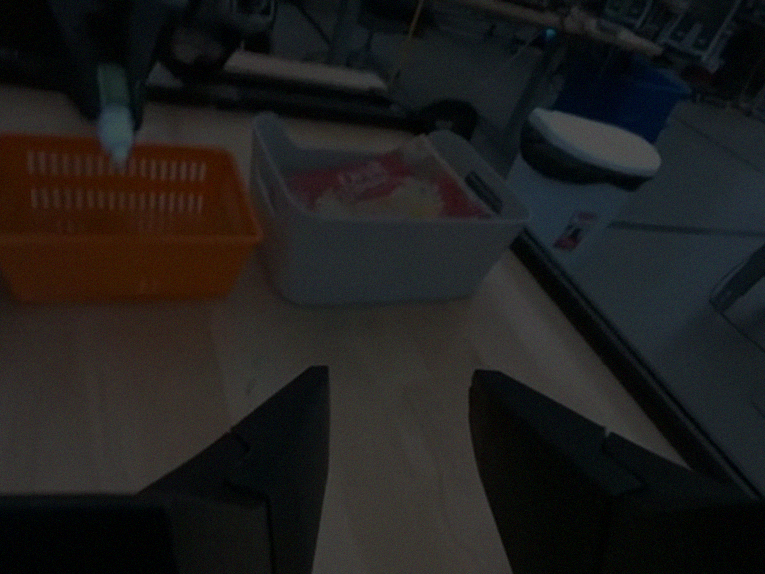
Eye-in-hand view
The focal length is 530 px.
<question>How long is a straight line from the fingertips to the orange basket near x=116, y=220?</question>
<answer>329 mm</answer>
